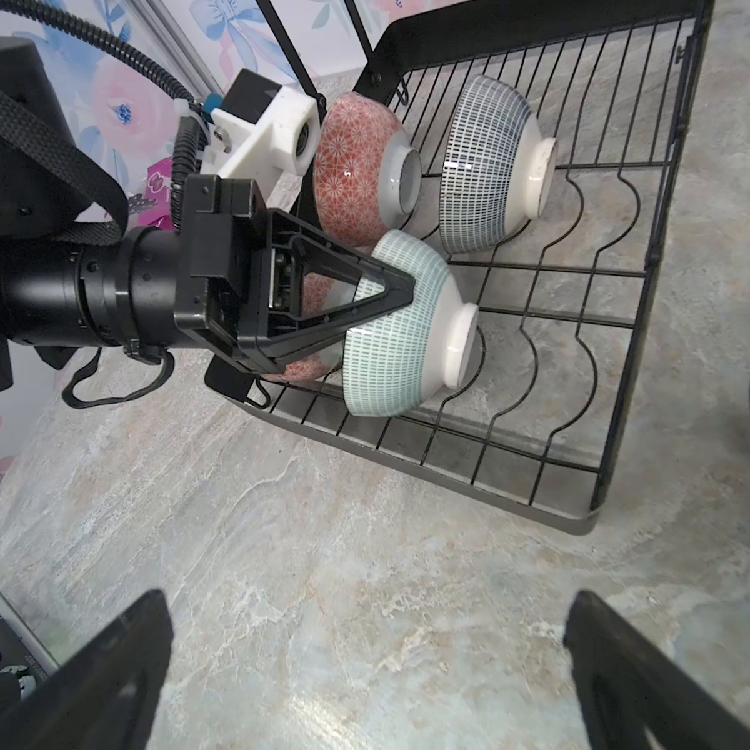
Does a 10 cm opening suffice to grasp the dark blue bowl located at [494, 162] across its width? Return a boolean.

True

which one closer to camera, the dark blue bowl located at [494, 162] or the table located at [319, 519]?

The dark blue bowl.

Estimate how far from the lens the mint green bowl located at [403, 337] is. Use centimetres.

About 22.8 cm.

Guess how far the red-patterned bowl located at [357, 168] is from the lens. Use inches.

About 12.6 in.

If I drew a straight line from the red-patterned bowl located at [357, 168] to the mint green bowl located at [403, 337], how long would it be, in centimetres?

About 16.1 cm.

